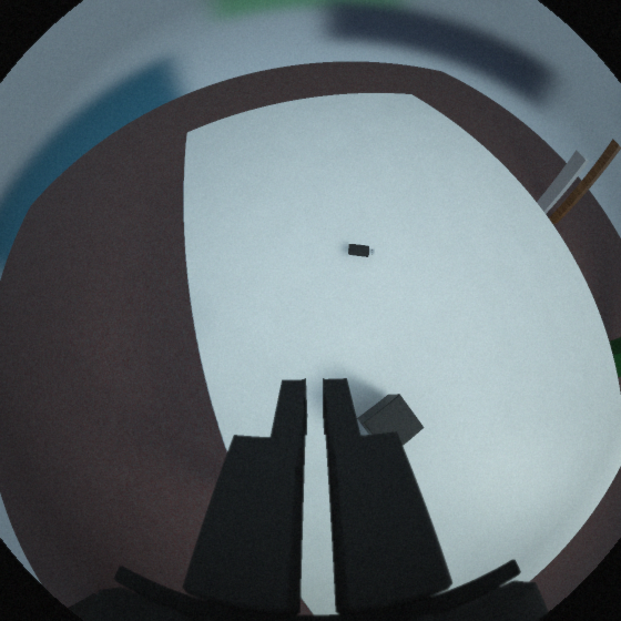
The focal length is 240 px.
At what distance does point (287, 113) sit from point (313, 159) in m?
0.234

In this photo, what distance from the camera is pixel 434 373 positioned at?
23.0 cm

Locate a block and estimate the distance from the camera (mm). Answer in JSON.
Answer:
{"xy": [392, 418], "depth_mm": 181}

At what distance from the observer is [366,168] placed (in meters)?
0.344

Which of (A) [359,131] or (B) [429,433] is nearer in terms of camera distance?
(B) [429,433]

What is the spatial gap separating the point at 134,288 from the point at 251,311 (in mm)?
1176

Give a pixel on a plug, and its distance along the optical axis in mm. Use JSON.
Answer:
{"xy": [360, 250], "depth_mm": 278}

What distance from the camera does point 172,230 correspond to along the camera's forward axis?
3.799 ft

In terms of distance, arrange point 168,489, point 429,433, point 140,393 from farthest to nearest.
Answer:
point 140,393
point 168,489
point 429,433

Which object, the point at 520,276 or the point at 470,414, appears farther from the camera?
the point at 520,276

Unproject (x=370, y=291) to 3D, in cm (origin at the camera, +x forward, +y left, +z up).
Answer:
(26.6, -6.9, 2.2)

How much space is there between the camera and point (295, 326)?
0.840 ft

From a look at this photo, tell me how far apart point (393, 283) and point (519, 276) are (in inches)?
8.77

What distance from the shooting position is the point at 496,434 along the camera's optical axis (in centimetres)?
19.7

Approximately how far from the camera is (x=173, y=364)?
2.937 ft

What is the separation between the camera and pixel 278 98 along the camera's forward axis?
1.769 meters

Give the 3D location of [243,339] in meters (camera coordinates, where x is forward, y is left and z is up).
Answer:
(0.254, 0.073, -0.032)

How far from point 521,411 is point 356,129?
574 mm

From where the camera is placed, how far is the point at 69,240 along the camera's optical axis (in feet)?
4.235
